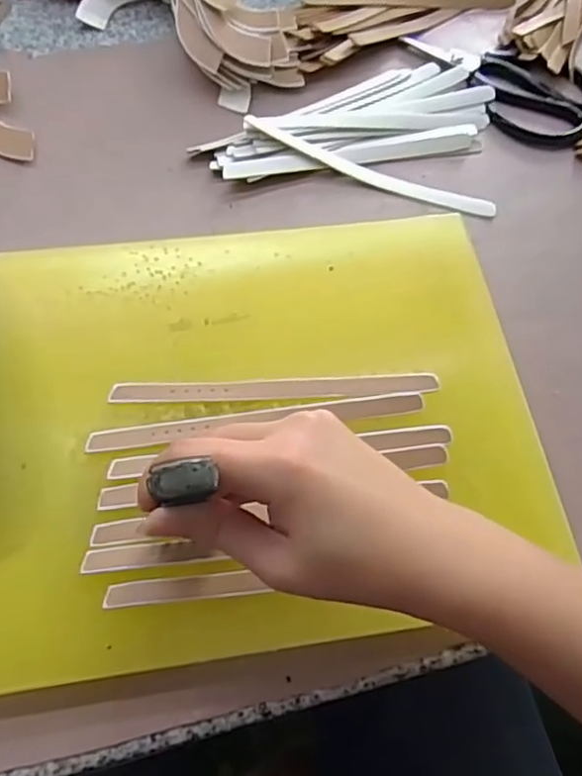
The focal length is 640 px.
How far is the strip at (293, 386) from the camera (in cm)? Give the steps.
Opposite edges: (108, 394), (439, 384)
Actual size ≈ 20.3 cm
Apparent size = √((439 − 108)² + (394 − 384)²) = 331 px
Distance from the camera = focal length × actual size ÷ apparent size = 640 × 20.3 ÷ 331 = 39.3 cm
